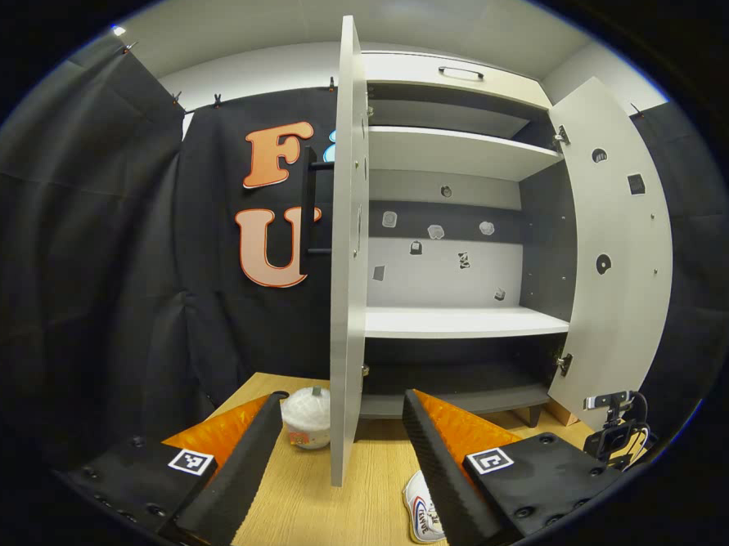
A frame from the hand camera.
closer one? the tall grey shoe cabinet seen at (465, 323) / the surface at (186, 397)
Should be the tall grey shoe cabinet seen at (465, 323).
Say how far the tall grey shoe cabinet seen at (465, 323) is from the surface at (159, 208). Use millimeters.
Best guess: 1049 millimeters.
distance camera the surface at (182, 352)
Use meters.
Depth: 0.752 meters.
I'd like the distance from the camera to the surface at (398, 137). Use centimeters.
52.5 centimeters from the camera.
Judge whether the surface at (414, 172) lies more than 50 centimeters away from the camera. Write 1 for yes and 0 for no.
1
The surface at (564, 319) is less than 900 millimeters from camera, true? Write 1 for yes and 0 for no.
1
